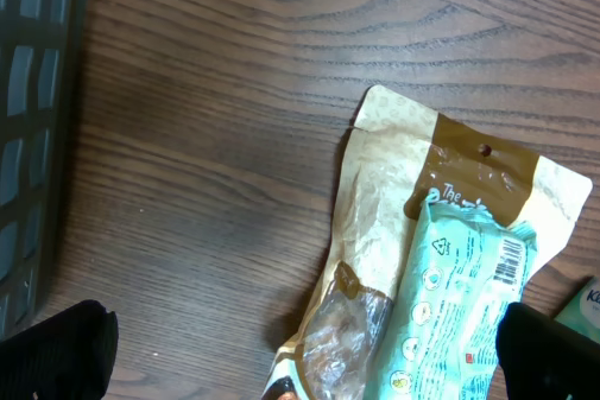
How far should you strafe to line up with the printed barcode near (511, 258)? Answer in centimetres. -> right 12.2
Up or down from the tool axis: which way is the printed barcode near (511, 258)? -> down
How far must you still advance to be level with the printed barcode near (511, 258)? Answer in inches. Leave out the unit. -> 4.1
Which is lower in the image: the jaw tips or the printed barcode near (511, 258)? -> the jaw tips
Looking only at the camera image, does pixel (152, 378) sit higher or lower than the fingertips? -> lower
